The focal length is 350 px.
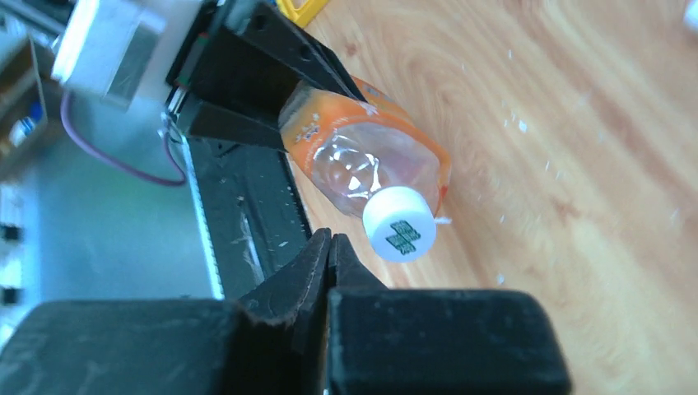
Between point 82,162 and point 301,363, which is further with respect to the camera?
point 82,162

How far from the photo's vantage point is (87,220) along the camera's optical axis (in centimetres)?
52.0

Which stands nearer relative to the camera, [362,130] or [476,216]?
[362,130]

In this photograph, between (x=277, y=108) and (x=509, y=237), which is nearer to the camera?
(x=277, y=108)

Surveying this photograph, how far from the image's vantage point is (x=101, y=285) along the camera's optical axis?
1.543ft

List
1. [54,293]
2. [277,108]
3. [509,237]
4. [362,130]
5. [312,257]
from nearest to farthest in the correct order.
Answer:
[312,257], [362,130], [277,108], [509,237], [54,293]

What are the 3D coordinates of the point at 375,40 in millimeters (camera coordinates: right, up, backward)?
(32, 165, -374)

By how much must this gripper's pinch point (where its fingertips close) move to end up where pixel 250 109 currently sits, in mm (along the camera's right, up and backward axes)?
(-53, 71, -69)

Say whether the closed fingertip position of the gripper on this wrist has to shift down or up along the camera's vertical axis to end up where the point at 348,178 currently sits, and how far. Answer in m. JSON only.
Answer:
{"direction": "up", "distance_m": 0.026}

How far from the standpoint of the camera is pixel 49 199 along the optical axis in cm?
58.0

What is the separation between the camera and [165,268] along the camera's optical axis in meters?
0.427

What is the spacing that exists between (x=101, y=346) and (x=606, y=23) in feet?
1.219

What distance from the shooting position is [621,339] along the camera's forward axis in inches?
9.09

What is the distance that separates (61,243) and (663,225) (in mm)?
718

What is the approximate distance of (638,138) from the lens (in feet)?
0.828

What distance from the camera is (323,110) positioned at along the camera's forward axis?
0.184 metres

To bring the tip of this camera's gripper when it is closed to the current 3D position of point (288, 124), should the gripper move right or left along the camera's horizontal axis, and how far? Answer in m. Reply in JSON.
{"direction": "left", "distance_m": 0.027}

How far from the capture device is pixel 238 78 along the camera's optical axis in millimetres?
202

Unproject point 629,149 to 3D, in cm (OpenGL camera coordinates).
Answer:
(20.6, 3.3, -25.3)

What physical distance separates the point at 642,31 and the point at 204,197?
1.461 ft

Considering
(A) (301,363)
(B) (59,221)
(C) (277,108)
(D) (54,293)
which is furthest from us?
(B) (59,221)

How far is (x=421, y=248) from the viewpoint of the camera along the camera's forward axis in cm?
15.3

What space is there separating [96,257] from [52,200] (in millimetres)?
180

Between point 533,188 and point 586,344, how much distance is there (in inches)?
4.49

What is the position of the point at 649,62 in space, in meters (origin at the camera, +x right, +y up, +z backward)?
(0.227, 0.099, -0.260)

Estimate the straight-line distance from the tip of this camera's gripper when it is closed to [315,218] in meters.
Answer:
0.207

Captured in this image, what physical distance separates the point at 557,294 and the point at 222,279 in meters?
0.315
